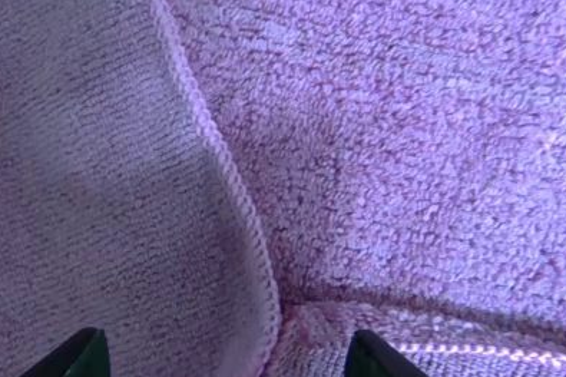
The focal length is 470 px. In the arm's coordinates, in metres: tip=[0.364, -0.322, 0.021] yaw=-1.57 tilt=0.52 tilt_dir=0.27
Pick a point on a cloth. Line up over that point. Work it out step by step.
Cloth: pixel (424, 72)
Where the gripper would land: (225, 340)
Error right in the image ≈ 0.046 m
Error up in the image ≈ 0.062 m
Image right, in the arm's axes = (cos(yaw), sin(yaw)) = (cos(-1.57), sin(-1.57)) = (0.001, -1.000)
Image up, in the arm's axes = (-sin(yaw), cos(yaw)) = (1.000, 0.001)
Move = error right × image right + error up × image up = 0.046 × (0.001, -1.000) + 0.062 × (1.000, 0.001) = (0.062, -0.046) m
New position = tip + move = (0.364, -0.322) + (0.062, -0.046) = (0.426, -0.368) m
Distance to move = √(0.062² + (-0.046)²) = 0.077 m
Lined up before moving (within 0.02 m)? 0.077 ≥ 0.02, so no
